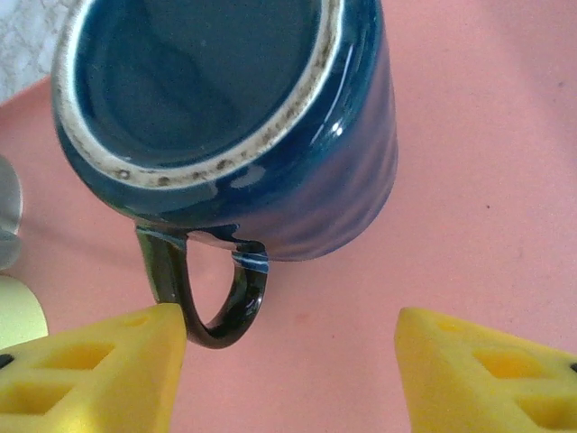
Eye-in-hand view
Which horizontal direction does the pink tray at (x=471, y=241) take toward the dark blue ceramic mug at (x=231, y=124) in this image, right or left?
Answer: left
From what you can see on screen, is the dark blue ceramic mug at (x=231, y=124) up or down from the pink tray at (x=471, y=241)?
Answer: up
camera-relative depth of the dark blue ceramic mug at (x=231, y=124) versus the pink tray at (x=471, y=241): closer or farther?
Answer: closer
